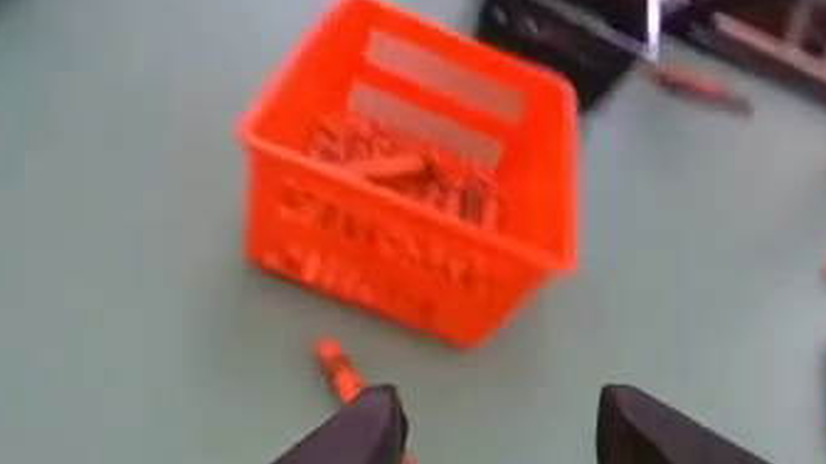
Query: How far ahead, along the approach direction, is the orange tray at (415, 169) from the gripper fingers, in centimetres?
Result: About 29.4 centimetres along the axis.
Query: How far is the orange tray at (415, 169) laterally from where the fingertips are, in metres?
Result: 0.017 metres to the left.
